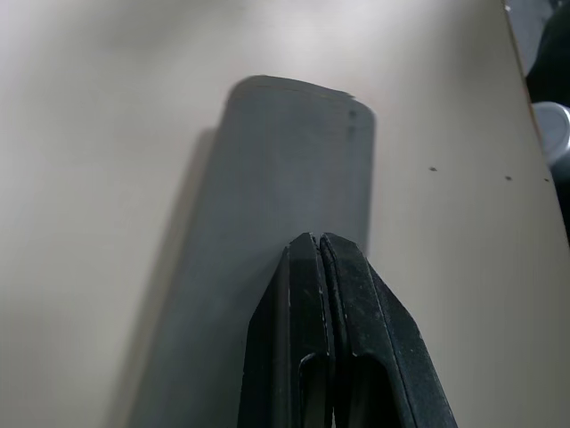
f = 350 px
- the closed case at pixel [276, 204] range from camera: 10.4 cm
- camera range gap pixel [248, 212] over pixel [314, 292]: 3.6 cm
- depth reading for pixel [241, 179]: 10.8 cm
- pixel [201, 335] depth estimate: 8.9 cm
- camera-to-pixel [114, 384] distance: 10.5 cm
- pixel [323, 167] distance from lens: 11.0 cm
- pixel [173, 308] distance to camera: 9.6 cm
